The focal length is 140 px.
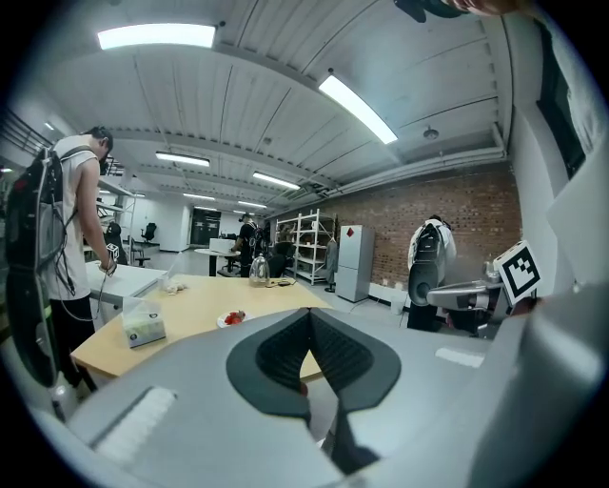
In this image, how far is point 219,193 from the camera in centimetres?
471.1

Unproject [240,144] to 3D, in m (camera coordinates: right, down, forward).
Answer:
(-1.280, -1.845, 2.324)

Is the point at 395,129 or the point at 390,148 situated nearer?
the point at 395,129

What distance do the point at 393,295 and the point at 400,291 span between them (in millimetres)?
168

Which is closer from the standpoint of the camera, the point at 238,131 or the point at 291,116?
the point at 291,116

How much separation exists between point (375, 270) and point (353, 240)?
86.8cm

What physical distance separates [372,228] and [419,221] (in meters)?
0.989

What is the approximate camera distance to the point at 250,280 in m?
0.967

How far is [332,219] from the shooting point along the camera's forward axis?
152.01 inches

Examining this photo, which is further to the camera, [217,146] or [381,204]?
[381,204]

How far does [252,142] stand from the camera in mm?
2287

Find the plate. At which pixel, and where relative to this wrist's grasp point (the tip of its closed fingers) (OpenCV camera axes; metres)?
(221, 321), offset (-0.336, 0.261, 0.349)

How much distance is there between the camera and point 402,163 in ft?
7.399

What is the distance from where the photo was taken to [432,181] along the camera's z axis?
2.001m

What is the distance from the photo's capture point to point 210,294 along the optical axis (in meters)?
0.691

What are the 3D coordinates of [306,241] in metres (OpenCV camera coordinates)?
(0.010, 0.052, 4.390)

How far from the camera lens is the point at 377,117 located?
46.15 inches

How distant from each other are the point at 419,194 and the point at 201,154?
4569 millimetres
